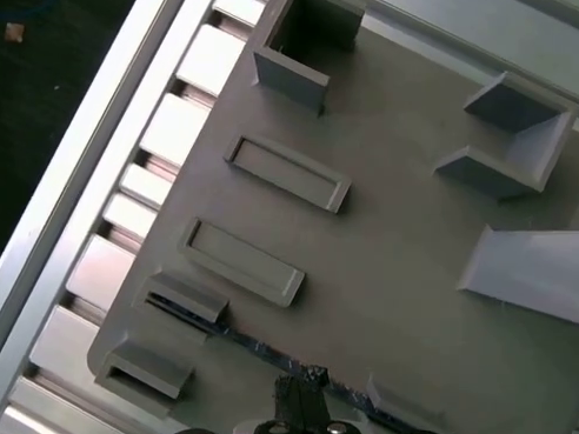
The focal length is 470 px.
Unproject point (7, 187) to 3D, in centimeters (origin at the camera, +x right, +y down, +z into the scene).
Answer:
(-66.1, -6.9, 105.7)

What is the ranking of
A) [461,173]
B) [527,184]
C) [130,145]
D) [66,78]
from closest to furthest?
[527,184] → [461,173] → [130,145] → [66,78]

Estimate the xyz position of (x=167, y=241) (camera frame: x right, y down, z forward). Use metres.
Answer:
(-0.058, 0.012, 0.220)

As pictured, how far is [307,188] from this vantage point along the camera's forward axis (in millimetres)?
212

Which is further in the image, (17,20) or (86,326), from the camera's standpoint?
(17,20)

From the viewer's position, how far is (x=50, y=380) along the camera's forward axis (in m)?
0.227

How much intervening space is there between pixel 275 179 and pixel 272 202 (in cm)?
1.4

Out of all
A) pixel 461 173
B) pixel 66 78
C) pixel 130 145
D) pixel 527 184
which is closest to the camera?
pixel 527 184

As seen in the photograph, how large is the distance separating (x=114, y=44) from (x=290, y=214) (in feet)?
0.408

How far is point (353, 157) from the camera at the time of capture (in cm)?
22.2

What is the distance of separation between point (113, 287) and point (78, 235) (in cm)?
3.1

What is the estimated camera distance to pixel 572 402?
0.723 feet

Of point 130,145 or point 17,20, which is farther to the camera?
point 17,20

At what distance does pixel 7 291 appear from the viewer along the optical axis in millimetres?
226

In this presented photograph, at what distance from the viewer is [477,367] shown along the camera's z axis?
0.220 m

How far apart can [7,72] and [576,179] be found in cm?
122.1

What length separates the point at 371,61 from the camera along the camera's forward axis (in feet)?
0.733

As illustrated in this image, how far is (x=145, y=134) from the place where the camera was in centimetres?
23.0

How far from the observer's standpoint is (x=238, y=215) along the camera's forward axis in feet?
0.724

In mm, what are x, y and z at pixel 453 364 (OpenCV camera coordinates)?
(76, 68, 220)

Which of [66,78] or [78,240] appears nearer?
[78,240]

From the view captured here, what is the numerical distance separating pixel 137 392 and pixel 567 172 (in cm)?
21.8

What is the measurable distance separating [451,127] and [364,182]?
4.9 cm
